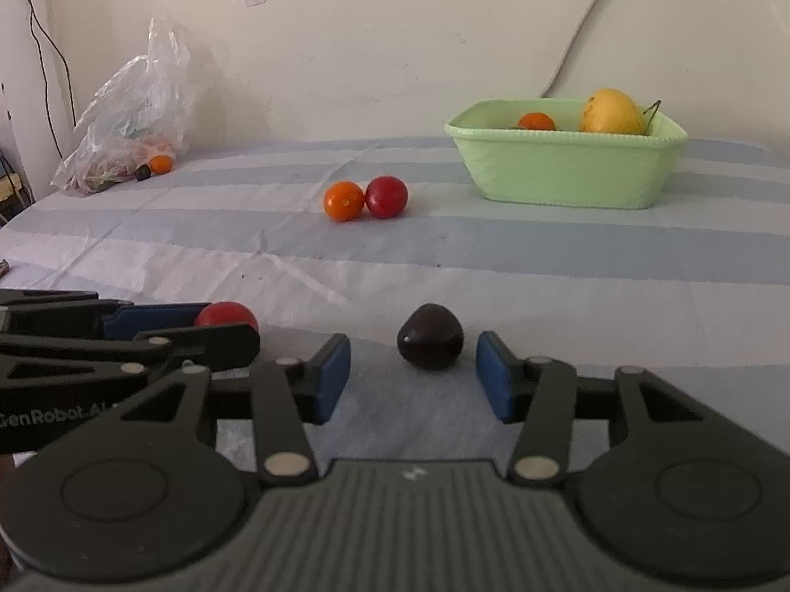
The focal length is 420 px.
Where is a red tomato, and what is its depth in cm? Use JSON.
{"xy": [385, 195], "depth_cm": 27.8}
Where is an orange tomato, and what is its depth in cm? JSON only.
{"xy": [343, 200], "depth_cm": 27.9}
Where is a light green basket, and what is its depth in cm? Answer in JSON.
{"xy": [567, 166], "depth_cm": 25.3}
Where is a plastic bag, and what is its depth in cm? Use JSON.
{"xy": [139, 118], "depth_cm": 50.0}
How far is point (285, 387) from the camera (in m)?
0.08
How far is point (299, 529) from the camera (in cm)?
4.3
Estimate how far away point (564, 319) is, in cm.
17.7
